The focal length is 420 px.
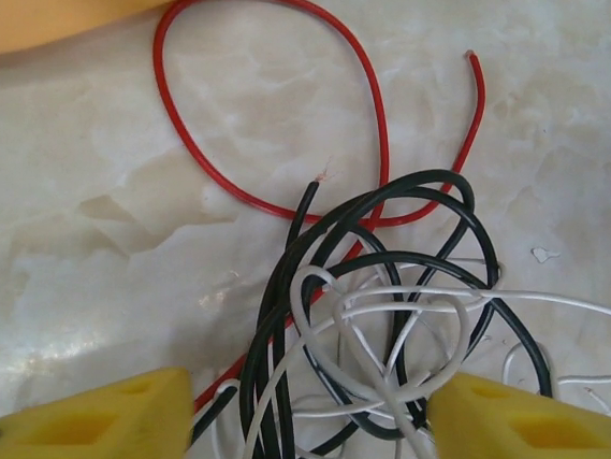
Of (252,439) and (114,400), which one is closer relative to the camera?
(114,400)

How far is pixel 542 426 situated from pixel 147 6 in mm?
149

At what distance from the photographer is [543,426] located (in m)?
0.071

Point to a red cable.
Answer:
[202,156]

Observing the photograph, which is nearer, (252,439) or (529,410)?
(529,410)

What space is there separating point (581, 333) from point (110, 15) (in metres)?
0.219

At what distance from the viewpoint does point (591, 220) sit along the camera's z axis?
198mm

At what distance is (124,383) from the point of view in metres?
0.082

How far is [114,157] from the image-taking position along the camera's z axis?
0.131 meters

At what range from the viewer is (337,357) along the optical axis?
0.144m

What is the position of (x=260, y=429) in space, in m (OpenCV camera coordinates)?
(-0.011, 0.049, 0.103)

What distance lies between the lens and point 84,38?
0.438 ft

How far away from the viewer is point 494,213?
0.586 ft

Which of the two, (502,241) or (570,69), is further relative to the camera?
(570,69)

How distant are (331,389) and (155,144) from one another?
0.095 m

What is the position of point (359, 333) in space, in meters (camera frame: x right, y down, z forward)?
(0.019, 0.036, 0.147)

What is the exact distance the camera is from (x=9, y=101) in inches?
4.86
